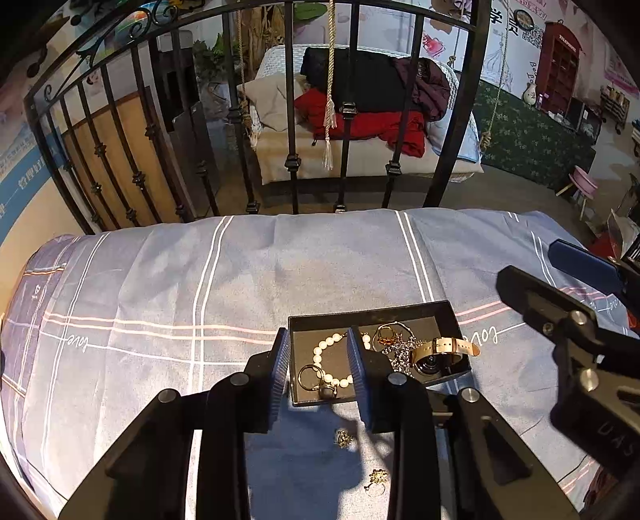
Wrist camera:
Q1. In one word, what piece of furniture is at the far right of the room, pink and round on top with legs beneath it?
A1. Stool

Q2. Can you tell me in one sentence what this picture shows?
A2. Black robot gripper arms reach over a bed with a bluish-grey patterned cover, where a small dark tray of jewelry sits, with a black metal bed frame and a cluttered room beyond.

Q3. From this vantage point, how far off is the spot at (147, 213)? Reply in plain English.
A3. 62.3 cm, roughly.

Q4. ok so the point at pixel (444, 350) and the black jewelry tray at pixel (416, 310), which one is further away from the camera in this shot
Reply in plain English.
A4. The more distant is the black jewelry tray.

